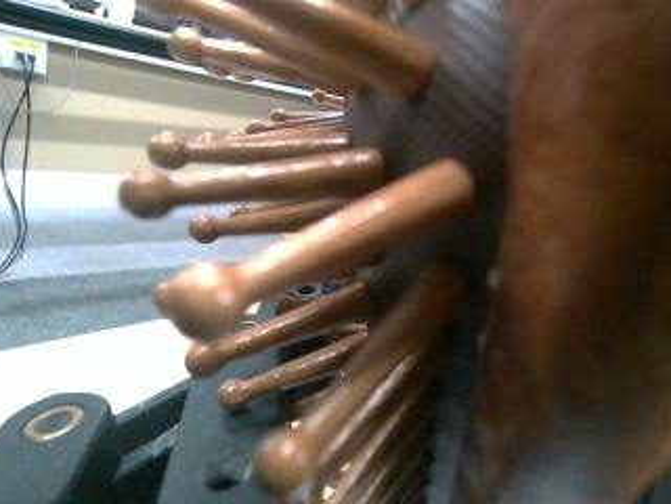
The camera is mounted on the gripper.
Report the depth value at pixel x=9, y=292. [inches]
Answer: Somewhere near 53.2in.
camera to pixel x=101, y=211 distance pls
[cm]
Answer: About 146.9cm from the camera.
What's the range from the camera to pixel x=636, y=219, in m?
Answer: About 0.048m.
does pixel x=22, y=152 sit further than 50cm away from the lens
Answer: Yes.
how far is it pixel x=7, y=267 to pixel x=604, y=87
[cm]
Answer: Looks like 165.9cm.
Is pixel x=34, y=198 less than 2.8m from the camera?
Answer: Yes.
